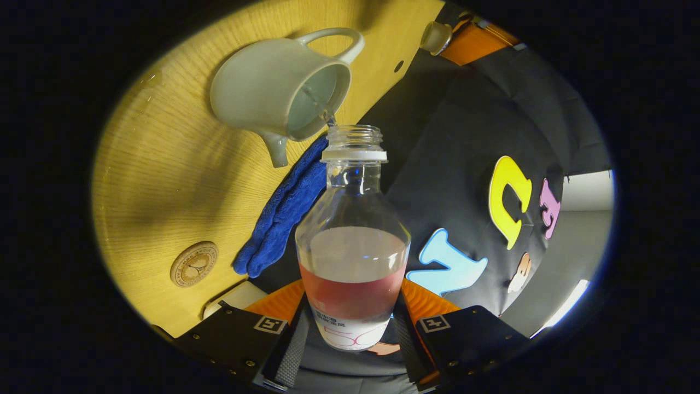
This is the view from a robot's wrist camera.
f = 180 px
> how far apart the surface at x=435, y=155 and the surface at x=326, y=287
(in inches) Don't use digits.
nineteen inches
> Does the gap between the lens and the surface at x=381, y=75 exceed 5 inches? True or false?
true
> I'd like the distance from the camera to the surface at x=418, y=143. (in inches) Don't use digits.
seventeen inches
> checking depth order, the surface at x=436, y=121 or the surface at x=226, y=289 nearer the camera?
the surface at x=226, y=289
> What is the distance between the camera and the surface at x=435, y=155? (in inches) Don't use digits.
seventeen inches
